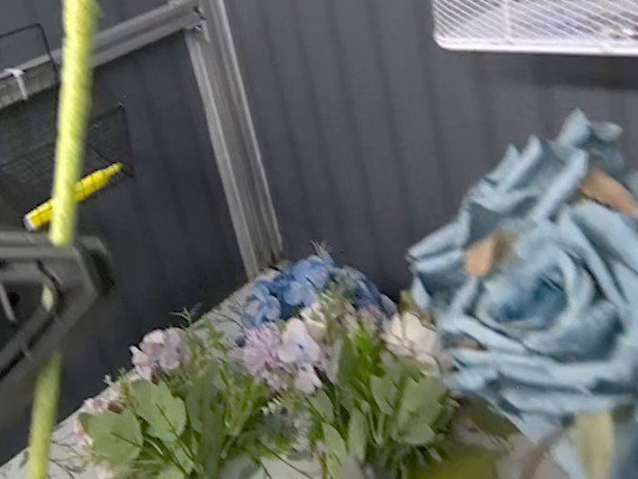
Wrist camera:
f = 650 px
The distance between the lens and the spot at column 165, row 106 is 0.850 meters.
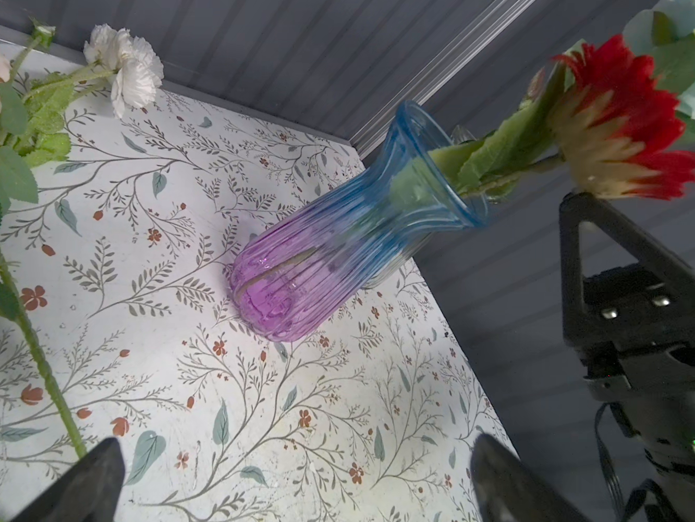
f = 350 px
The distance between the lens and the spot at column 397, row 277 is 0.616 meters.
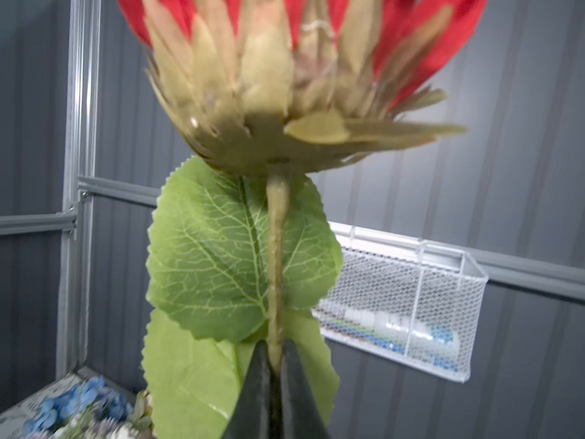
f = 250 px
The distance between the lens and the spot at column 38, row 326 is 0.568 meters.
